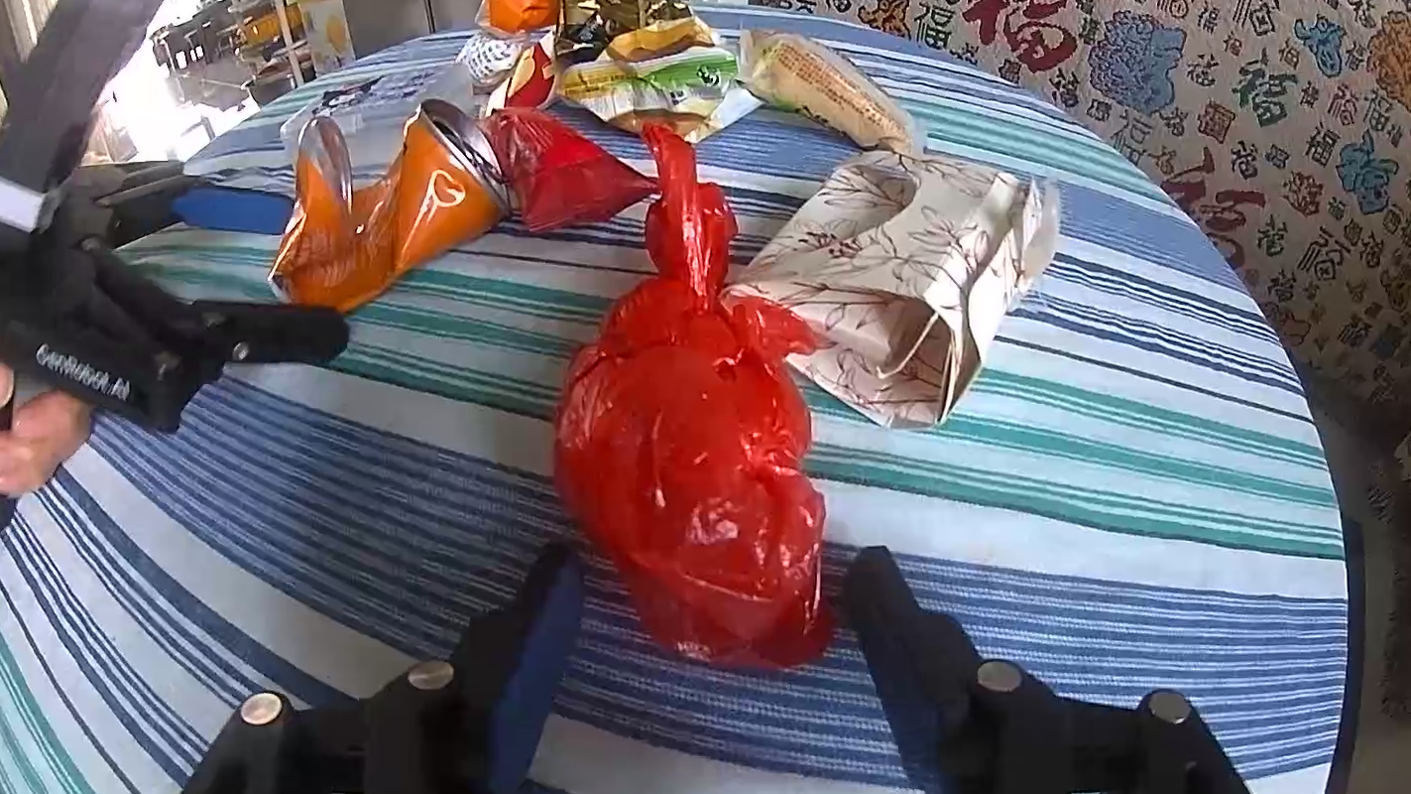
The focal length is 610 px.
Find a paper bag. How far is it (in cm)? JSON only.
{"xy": [908, 257], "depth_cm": 14.0}
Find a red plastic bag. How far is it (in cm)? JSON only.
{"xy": [682, 428], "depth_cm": 10.2}
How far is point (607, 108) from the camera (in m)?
0.233
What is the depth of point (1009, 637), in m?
0.114
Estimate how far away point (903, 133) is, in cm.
23.2
